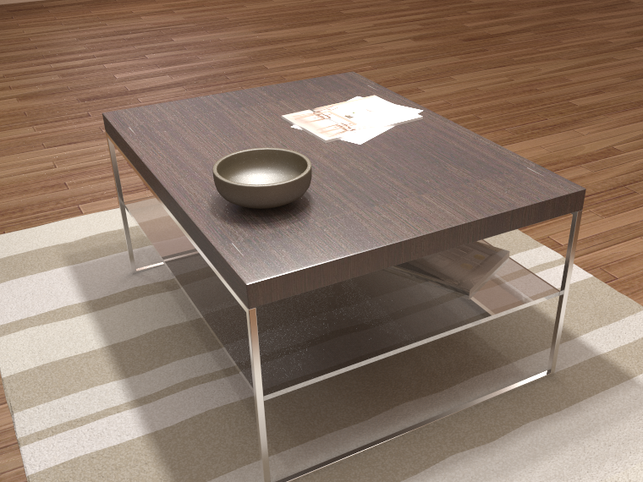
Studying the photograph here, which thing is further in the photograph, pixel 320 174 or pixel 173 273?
pixel 173 273

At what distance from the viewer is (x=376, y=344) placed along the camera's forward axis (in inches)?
67.2

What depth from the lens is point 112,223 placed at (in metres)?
2.85

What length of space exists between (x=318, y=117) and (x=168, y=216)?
1.80 feet

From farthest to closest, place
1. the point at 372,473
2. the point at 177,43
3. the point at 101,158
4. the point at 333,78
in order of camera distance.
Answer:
the point at 177,43, the point at 101,158, the point at 333,78, the point at 372,473

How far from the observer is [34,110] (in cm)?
405

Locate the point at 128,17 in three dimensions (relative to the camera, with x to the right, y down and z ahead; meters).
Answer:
(-1.49, -1.73, 5.95)

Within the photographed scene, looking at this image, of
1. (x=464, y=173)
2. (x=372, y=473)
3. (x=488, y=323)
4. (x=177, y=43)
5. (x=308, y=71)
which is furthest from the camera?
(x=177, y=43)

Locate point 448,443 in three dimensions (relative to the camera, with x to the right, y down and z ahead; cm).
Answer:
(31, 49, 178)

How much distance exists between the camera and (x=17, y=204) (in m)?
3.04

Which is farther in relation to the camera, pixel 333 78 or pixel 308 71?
pixel 308 71

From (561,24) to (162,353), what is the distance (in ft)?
14.9

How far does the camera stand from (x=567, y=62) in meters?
4.69

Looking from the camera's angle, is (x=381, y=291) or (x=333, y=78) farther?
(x=333, y=78)

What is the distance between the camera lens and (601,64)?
15.2 feet

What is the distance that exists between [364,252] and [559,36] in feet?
14.2

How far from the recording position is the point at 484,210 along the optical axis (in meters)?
1.65

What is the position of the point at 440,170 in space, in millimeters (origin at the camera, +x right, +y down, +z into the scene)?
(293, -174, 1849)

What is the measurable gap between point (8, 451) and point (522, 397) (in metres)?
1.28

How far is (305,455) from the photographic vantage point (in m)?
1.76

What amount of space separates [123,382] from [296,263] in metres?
0.82

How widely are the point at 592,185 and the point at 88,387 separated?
2138mm

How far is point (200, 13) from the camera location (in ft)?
19.9
